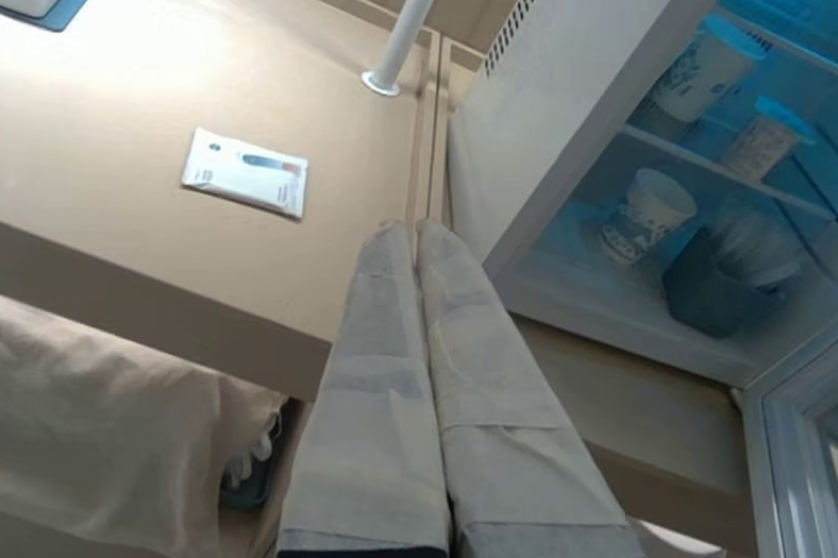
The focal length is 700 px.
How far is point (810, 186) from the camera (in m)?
0.748
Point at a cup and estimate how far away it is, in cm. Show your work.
Position in the image: (657, 206)
Edge pixels: (604, 243), (677, 183)
Apparent span = sqrt((677 - 604)^2 + (243 - 183)^2) = 94 px
Real span ≈ 9.8 cm
Depth = focal length * real span / apparent span = 700 * 9.8 / 94 = 73.0 cm
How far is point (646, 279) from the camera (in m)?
0.780
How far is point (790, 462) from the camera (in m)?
0.647
